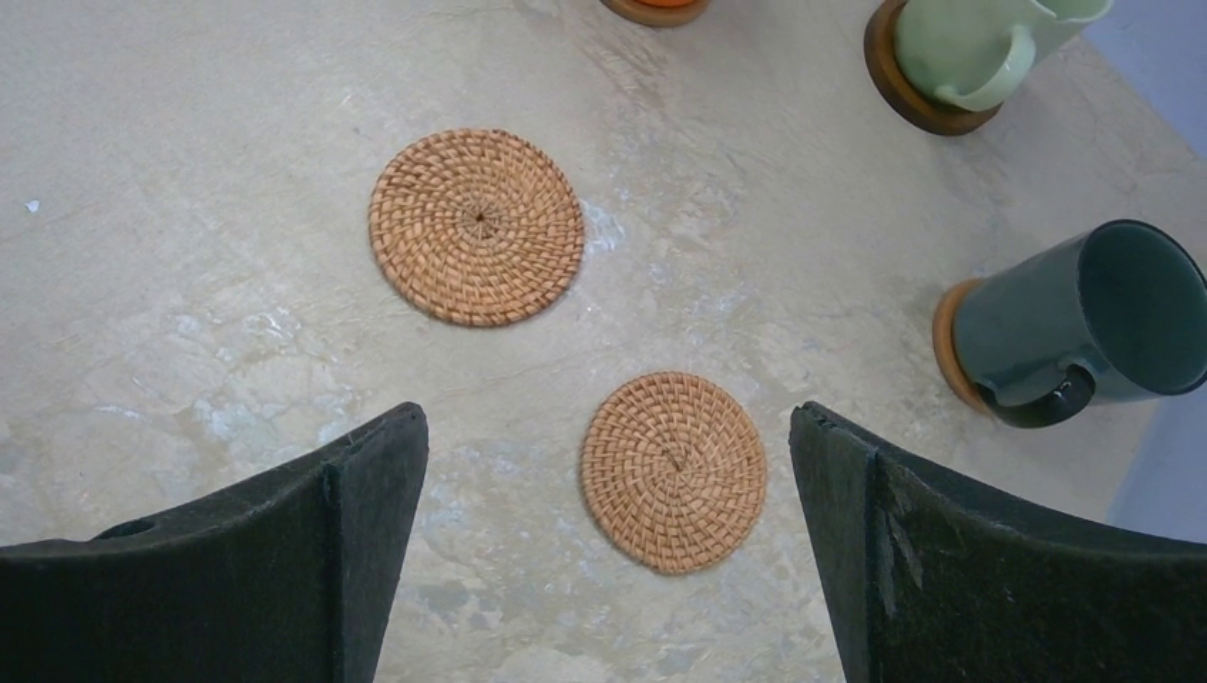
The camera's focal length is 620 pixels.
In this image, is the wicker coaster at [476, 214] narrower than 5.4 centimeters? No
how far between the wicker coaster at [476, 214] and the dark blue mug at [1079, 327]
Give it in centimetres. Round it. 30 centimeters
